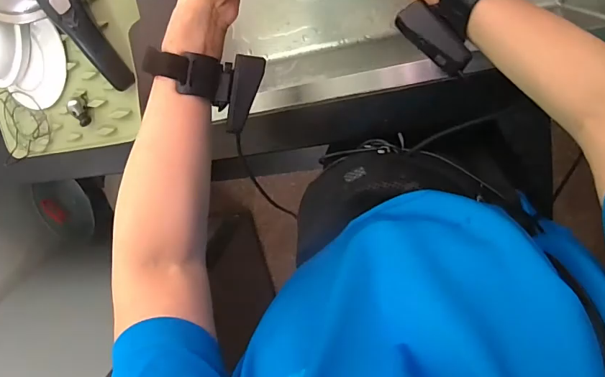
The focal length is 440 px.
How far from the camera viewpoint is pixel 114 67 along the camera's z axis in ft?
1.67

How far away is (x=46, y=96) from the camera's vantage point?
561 mm

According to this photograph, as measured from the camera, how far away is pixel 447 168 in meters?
0.44

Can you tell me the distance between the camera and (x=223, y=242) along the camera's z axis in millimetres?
1479

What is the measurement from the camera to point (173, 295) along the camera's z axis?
1.020 ft

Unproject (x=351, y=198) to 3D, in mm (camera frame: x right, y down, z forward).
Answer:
(50, 11, 454)

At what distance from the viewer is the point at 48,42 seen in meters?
0.52

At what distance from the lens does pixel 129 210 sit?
0.34 metres

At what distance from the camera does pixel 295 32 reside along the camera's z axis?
65.9cm

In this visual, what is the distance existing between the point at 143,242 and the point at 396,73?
0.33 m

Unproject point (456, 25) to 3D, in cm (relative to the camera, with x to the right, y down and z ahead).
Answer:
(13.3, -13.6, 34.5)

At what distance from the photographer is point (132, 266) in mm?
325

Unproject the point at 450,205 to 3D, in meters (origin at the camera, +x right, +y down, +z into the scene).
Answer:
(0.112, 0.015, 0.327)
